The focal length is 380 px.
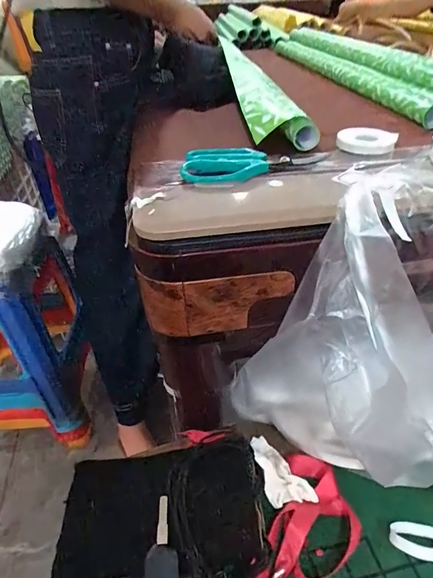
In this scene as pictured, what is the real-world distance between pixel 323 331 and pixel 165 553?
24.1 centimetres

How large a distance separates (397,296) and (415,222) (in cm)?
13.1

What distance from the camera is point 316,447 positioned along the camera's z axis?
0.380 metres

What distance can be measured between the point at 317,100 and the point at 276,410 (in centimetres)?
55.6

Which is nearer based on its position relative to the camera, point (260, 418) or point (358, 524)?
point (358, 524)

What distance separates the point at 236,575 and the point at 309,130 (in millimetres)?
440

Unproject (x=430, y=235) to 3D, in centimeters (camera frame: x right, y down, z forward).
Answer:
(19.0, -4.8, 33.7)

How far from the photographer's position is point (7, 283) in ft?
2.357

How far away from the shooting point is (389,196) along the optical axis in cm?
32.8

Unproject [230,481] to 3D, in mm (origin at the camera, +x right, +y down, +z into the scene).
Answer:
(13, 186, 368)

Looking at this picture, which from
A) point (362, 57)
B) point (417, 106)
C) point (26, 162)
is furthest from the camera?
point (26, 162)

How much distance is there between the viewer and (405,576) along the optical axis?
1.101 feet

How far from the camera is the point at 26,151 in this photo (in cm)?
155.1

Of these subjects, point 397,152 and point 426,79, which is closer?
point 397,152

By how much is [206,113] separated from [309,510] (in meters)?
0.528

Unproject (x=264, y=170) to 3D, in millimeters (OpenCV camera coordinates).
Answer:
(47, -116, 373)

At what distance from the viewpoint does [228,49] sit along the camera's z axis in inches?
24.61

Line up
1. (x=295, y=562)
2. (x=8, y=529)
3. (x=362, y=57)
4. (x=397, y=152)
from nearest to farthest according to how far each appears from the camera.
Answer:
(x=295, y=562), (x=397, y=152), (x=362, y=57), (x=8, y=529)

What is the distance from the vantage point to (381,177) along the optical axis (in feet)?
1.140

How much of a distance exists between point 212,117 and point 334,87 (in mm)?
259

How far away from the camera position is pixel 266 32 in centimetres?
100.7

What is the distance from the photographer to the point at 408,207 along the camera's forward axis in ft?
1.069
